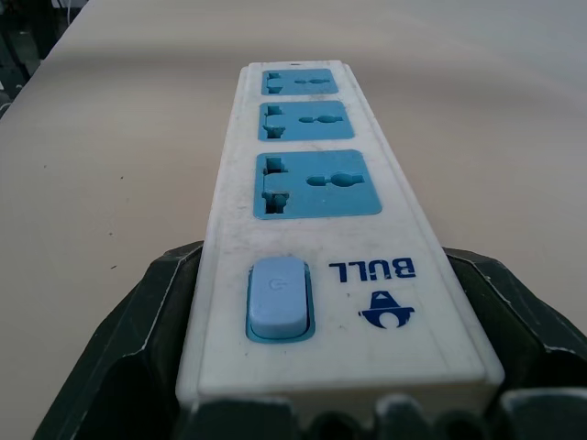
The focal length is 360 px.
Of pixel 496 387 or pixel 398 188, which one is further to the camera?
pixel 398 188

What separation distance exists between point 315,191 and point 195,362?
0.173 ft

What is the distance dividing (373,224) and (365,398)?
3.9cm

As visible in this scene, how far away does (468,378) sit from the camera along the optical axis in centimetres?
5.9

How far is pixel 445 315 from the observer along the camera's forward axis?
0.066 m

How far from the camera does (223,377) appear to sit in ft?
0.196

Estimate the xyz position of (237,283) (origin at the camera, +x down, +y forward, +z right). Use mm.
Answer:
(13, 72, -10)

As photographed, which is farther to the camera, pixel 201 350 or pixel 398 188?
pixel 398 188

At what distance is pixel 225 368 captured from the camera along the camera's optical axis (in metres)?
0.061

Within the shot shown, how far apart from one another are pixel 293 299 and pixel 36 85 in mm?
275

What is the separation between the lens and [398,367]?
0.061 meters

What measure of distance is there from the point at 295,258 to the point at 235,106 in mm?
89

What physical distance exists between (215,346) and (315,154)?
0.067 m

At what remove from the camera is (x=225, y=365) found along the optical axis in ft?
0.200

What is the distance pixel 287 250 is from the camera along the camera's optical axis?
79mm

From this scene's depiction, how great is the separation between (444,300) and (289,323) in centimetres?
3.0

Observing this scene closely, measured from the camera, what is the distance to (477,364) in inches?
2.39

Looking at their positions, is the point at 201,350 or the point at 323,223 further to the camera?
the point at 323,223

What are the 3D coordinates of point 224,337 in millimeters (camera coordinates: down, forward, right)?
(21, 64, -11)

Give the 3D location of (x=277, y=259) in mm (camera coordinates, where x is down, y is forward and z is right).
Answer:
(8, 73, -2)

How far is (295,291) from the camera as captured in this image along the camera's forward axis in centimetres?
6.8
